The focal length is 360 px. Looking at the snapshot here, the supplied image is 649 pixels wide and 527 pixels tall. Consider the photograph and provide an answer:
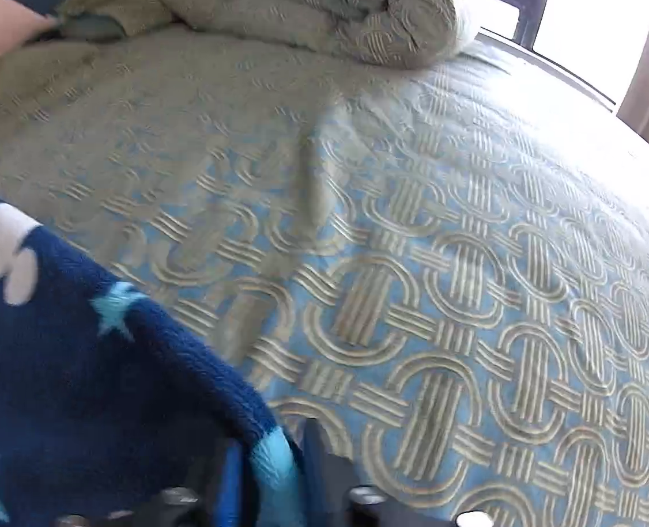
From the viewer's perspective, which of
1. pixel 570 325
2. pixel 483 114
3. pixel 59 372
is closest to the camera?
pixel 59 372

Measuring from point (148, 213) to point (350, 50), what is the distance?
0.437m

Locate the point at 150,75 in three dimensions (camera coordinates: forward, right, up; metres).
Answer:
(0.440, -0.242, 0.300)

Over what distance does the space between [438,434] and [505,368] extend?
63 mm

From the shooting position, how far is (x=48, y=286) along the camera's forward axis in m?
0.130

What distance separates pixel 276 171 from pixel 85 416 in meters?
0.228

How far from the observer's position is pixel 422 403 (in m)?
0.171

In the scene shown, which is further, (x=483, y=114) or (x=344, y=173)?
(x=483, y=114)

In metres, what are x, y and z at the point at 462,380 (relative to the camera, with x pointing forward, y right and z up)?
(0.181, 0.079, -0.061)

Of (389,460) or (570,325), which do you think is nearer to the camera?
(389,460)

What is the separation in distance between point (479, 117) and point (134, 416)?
497 mm

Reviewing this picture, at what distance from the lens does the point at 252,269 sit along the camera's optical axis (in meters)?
0.222

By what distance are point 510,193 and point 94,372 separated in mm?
352

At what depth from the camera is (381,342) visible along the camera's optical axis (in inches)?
7.62

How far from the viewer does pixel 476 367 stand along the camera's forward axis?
18.7 centimetres

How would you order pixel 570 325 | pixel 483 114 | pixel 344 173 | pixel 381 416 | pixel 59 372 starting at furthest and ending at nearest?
pixel 483 114, pixel 344 173, pixel 570 325, pixel 381 416, pixel 59 372

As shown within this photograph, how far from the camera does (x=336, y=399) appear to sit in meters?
0.170

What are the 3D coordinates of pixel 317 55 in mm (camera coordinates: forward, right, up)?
(510, 2, 343)

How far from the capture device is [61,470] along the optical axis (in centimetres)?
10.4

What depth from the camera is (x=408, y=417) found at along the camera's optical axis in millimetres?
166

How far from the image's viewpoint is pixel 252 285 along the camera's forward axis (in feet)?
0.702

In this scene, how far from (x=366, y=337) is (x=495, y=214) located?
0.572 ft

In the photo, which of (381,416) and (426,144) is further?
(426,144)
